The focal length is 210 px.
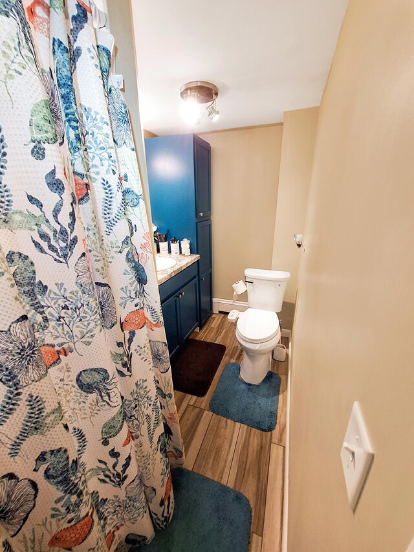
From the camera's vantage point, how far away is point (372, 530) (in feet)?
0.88

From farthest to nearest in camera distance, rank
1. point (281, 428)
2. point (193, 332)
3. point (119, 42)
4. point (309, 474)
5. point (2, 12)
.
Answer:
point (193, 332)
point (281, 428)
point (119, 42)
point (309, 474)
point (2, 12)

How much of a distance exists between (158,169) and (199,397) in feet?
7.16

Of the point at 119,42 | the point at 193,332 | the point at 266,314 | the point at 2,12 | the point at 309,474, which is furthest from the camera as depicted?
the point at 193,332

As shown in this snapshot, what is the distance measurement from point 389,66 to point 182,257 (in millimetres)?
1927

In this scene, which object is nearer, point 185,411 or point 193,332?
point 185,411

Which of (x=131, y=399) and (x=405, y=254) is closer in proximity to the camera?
(x=405, y=254)

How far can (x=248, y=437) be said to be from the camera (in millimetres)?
1415

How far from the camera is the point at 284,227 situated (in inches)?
84.2

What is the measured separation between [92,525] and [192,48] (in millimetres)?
2004

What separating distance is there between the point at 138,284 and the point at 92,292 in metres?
0.21

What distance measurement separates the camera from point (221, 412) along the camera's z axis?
157cm

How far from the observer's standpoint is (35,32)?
54 cm

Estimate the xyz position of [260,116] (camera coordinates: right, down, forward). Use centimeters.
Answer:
(49, -147, 197)

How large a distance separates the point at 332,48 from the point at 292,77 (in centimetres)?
30

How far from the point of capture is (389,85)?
1.18 ft

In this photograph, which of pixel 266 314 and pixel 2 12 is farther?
pixel 266 314

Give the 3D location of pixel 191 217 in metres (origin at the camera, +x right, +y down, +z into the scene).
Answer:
(-0.17, -0.61, 2.24)

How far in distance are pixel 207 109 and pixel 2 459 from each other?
7.05 feet

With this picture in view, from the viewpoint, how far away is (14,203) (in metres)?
0.50

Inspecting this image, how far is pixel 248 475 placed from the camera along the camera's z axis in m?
1.23

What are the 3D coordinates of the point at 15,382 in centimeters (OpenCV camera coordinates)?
(-42, 23, 47)

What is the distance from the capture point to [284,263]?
2.23 m
